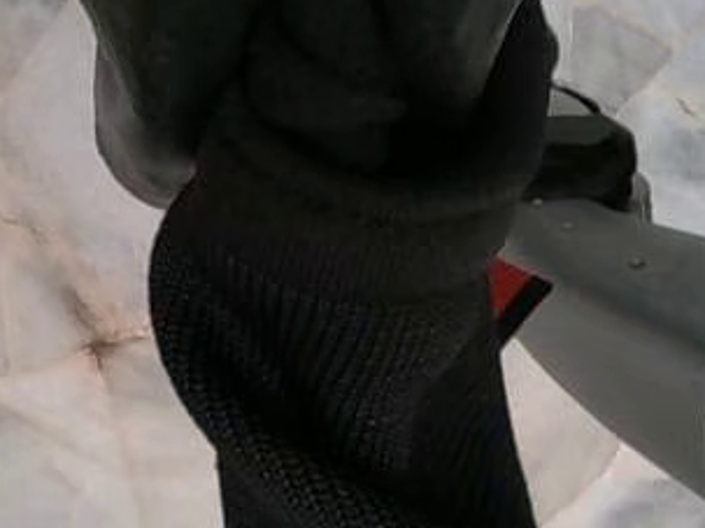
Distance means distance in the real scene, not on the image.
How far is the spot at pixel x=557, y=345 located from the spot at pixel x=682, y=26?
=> Best guess: 55.3 cm.
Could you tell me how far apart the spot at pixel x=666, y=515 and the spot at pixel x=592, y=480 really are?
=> My estimate is 10.0 cm.
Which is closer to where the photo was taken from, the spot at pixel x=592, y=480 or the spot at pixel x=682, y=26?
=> The spot at pixel x=682, y=26 is closest.
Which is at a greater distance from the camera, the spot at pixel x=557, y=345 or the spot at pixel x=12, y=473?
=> The spot at pixel x=12, y=473.
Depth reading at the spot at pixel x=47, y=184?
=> 82.2 cm from the camera.
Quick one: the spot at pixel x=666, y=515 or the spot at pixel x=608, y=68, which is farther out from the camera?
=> That's the spot at pixel x=666, y=515.
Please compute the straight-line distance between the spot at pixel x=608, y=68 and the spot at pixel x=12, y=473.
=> Around 71.8 cm, point to point.
